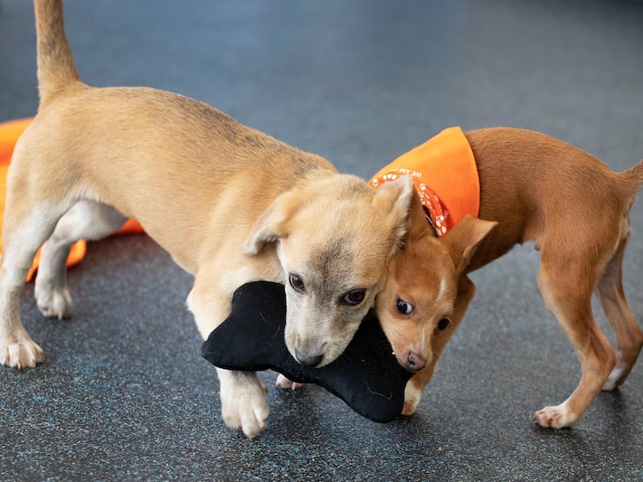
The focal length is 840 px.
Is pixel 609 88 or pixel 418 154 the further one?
pixel 609 88

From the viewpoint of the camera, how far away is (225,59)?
245 inches

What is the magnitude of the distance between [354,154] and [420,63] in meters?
2.14

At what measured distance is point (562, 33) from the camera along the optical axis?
789 cm

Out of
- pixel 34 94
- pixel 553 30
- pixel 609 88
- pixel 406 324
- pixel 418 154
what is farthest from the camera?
pixel 553 30

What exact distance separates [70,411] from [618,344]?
1.82m

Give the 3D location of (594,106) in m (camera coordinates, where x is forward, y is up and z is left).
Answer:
(6.07, 0.97, -1.97)

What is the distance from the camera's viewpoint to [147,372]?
2749 millimetres

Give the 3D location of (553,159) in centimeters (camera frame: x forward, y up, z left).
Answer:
(261, 25, -72)

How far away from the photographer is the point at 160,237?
8.51 feet

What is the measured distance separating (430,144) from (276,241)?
0.72 m

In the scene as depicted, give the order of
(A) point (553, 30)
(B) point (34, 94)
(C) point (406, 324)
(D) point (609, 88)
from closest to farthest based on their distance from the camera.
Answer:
(C) point (406, 324) → (B) point (34, 94) → (D) point (609, 88) → (A) point (553, 30)

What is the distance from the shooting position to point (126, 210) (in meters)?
2.64

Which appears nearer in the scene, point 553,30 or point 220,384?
point 220,384

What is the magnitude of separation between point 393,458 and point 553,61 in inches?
212

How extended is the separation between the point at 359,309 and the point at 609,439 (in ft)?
3.41

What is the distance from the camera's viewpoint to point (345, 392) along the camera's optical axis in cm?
223

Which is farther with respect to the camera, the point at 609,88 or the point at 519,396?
the point at 609,88

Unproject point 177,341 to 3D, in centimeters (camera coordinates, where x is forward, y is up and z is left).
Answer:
(295, -35, 50)

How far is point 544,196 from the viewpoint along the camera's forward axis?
2592 millimetres

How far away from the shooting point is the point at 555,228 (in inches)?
100

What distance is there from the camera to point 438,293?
2.21 metres

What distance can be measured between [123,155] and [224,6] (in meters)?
5.48
